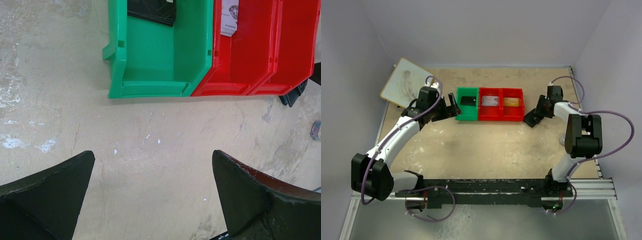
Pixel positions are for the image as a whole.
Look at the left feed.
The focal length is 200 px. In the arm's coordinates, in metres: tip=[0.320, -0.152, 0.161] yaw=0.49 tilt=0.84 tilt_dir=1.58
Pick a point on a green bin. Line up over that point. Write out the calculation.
Green bin: pixel (151, 89)
Going straight down, the gripper lands at: (108, 128)
Offset right in the image ≈ 0.047 m
Offset up in the image ≈ 0.054 m
Image right, in the arm's axes = (cos(yaw), sin(yaw)) = (cos(0.49), sin(0.49)) = (0.882, 0.471)
Image up, in the arm's axes = (-sin(yaw), cos(yaw)) = (-0.471, 0.882)
Move = offset right × image right + offset up × image up = 0.047 × (0.882, 0.471) + 0.054 × (-0.471, 0.882) = (0.016, 0.070) m
Goal = tip + move = (0.320, -0.152) + (0.016, 0.070) = (0.336, -0.082) m
Distance to move = √(0.016² + 0.070²) = 0.072 m
Already lined up (within 0.02 m)? 0.072 ≥ 0.02, so no
